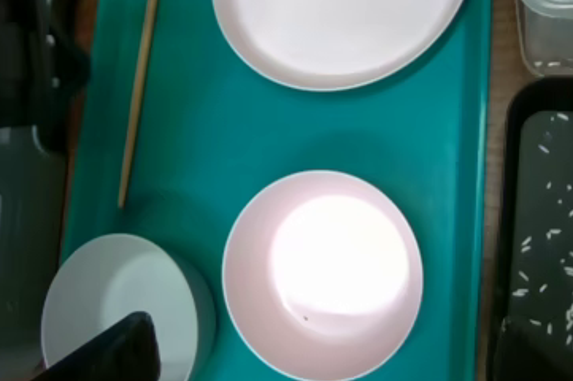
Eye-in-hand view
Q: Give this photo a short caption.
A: Pale dishes and a thin stick on a teal tray
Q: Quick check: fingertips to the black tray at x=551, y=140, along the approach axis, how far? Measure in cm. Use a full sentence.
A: Measured along the approach axis, the fingertips are short of the black tray at x=551, y=140 by 21.8 centimetres.
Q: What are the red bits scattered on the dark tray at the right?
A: The bits on the dark tray are white, not red, and look like grains of rice.
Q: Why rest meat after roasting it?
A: So it keeps more of its juices
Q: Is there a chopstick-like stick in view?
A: Yes, a thin wooden one
